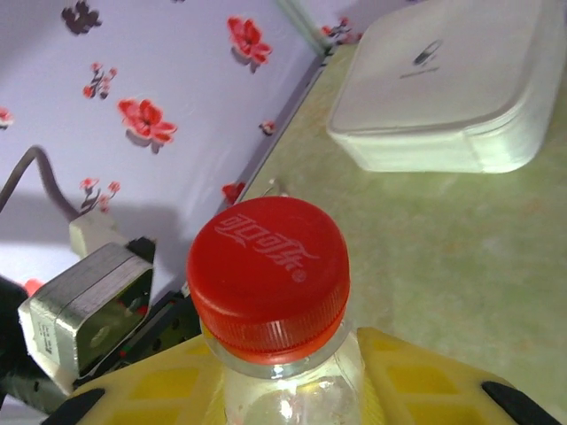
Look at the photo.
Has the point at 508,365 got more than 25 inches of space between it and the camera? no
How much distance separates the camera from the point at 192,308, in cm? ~21.0 centimeters
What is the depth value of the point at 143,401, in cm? ~6.0 centimeters
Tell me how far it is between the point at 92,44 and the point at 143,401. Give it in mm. ~686 millimeters
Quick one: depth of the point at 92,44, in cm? ~58.3 centimeters
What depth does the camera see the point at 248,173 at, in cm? ~83.1 centimeters
